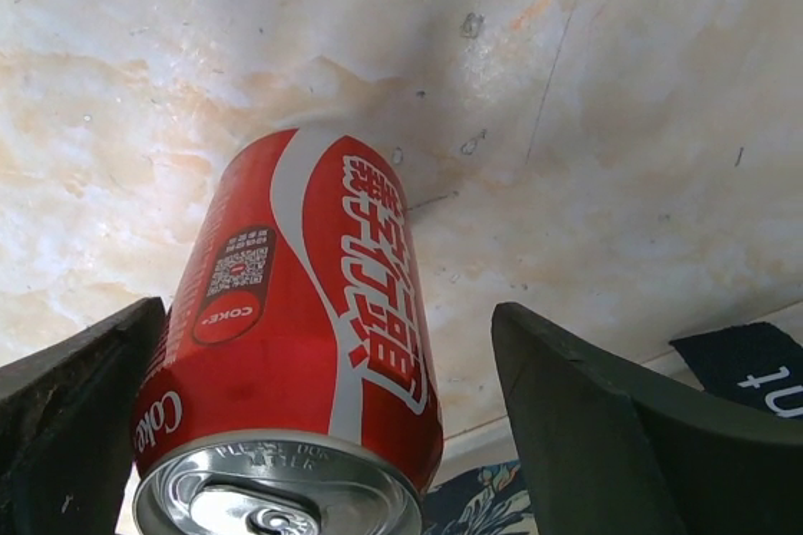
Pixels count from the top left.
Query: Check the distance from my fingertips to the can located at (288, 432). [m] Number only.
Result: 0.059
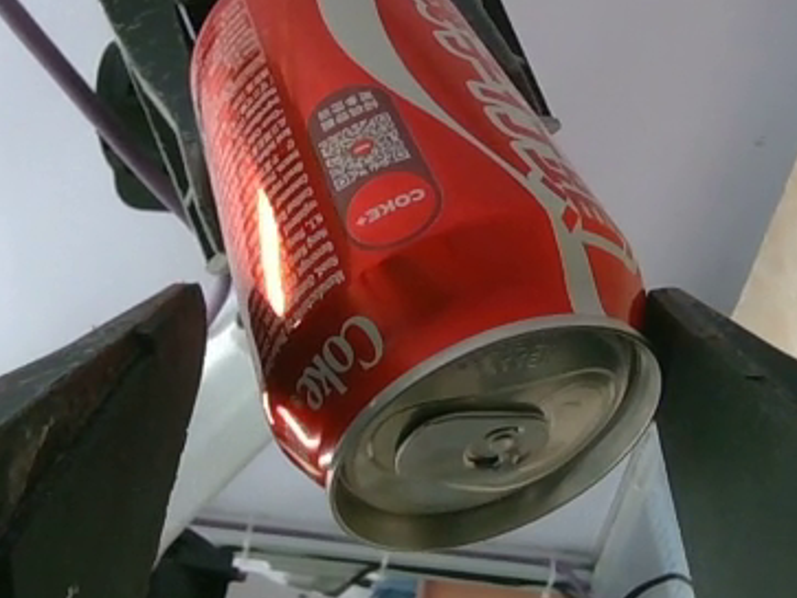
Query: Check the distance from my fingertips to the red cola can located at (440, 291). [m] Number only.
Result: 0.036
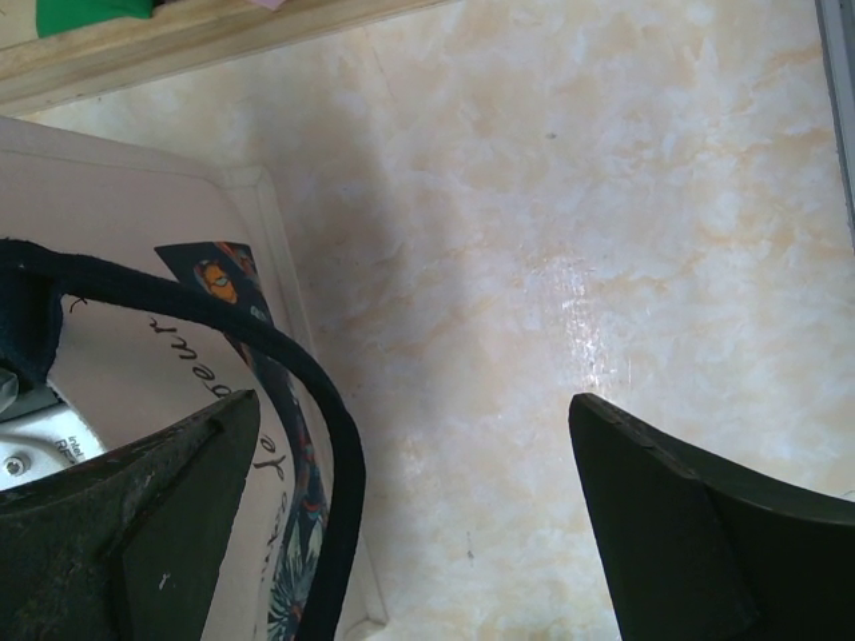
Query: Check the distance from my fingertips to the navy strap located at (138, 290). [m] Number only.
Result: 0.088
